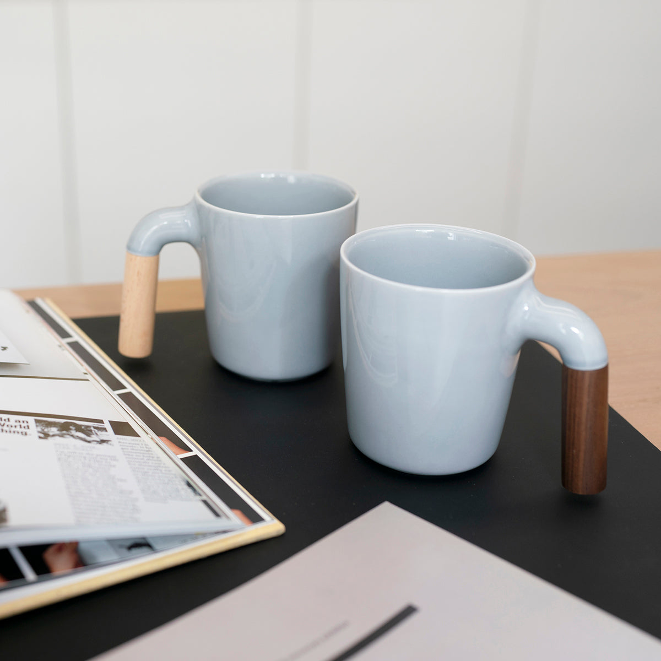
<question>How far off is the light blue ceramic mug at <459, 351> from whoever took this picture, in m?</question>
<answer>It's roughly 0.463 m from the lens.</answer>
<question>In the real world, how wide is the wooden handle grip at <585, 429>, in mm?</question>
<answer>That'd be about 20 mm.</answer>
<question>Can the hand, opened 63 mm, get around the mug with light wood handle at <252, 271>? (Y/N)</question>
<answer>N</answer>
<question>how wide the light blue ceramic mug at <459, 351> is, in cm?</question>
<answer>Probably around 11.1 cm.</answer>
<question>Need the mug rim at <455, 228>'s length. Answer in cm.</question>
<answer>8.9 cm, roughly.</answer>
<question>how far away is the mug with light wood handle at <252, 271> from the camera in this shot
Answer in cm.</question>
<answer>It's roughly 54.0 cm from the lens.</answer>
